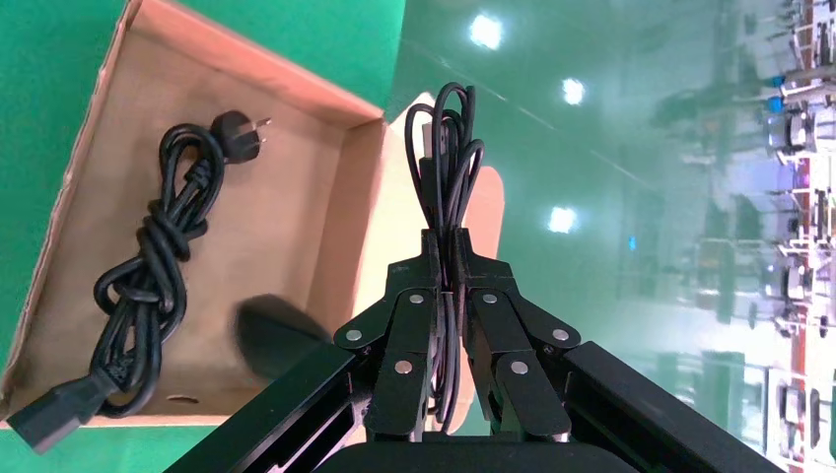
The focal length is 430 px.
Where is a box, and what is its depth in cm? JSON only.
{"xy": [314, 216], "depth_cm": 32.8}
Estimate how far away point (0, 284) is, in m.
0.226
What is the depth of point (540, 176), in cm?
153.0
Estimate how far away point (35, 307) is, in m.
0.226
